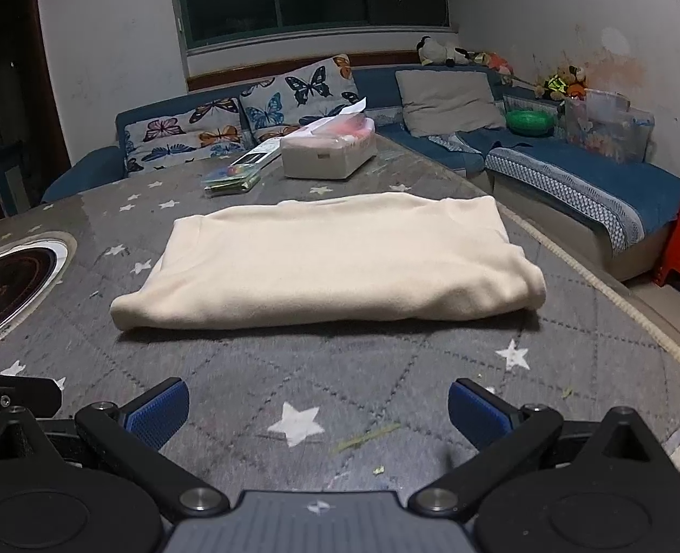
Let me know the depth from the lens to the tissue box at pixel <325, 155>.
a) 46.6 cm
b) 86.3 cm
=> a) 46.6 cm
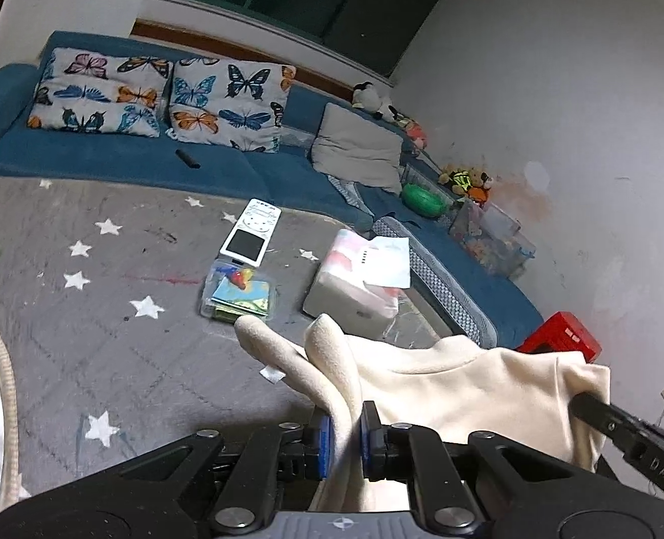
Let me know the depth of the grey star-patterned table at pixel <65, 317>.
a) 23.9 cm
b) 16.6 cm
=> a) 23.9 cm
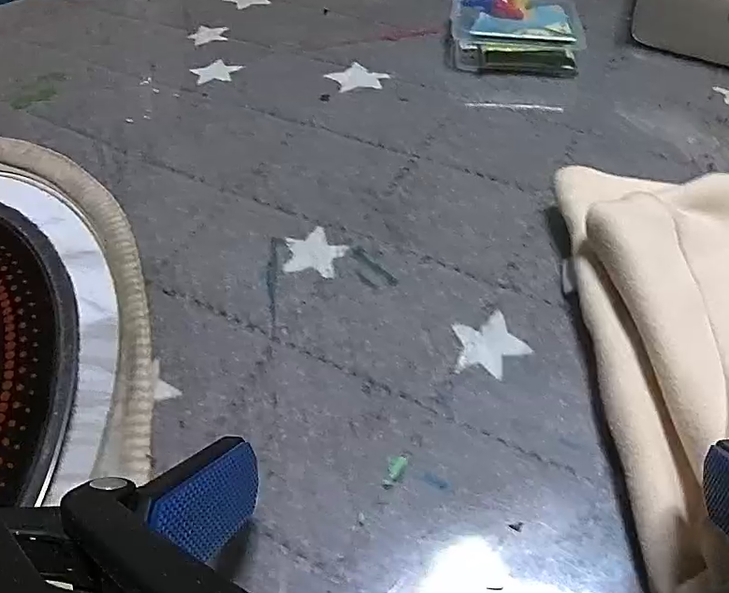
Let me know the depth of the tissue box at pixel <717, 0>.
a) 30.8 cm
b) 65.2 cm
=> a) 30.8 cm
